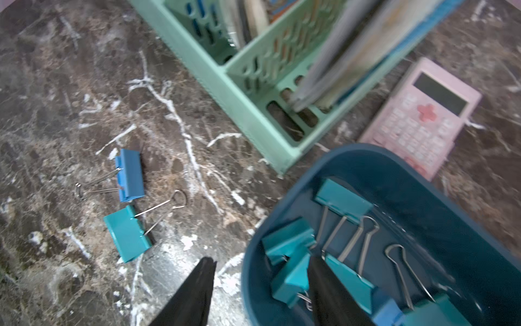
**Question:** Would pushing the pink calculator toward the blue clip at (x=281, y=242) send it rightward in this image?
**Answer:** no

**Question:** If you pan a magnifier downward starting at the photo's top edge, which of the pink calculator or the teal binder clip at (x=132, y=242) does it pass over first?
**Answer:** the pink calculator

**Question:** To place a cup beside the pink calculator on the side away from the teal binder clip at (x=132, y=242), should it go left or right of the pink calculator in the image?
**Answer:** right

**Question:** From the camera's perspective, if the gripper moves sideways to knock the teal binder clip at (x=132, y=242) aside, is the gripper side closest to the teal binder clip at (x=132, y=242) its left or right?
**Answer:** left

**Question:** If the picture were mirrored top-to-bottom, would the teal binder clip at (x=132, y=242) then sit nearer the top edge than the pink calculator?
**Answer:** yes

